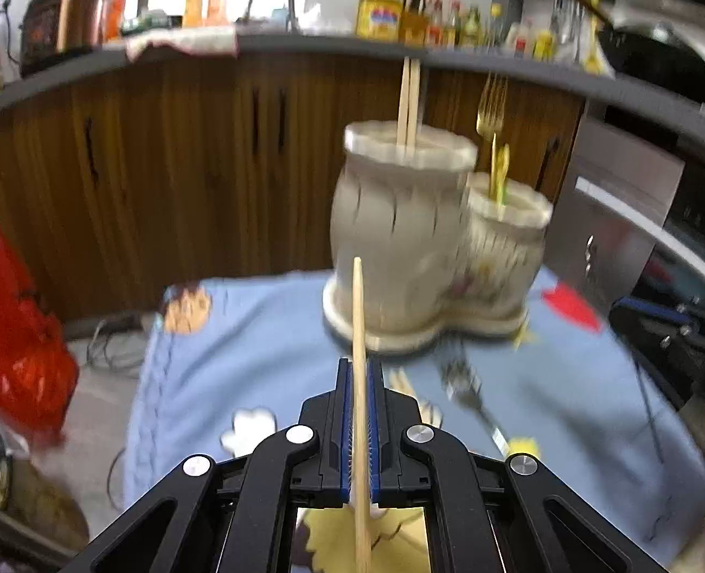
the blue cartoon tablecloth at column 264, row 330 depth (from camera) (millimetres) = 256
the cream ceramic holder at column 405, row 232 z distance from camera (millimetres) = 185
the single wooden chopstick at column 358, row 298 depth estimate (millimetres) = 152
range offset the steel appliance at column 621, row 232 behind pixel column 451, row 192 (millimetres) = 201
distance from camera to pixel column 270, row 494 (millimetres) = 55
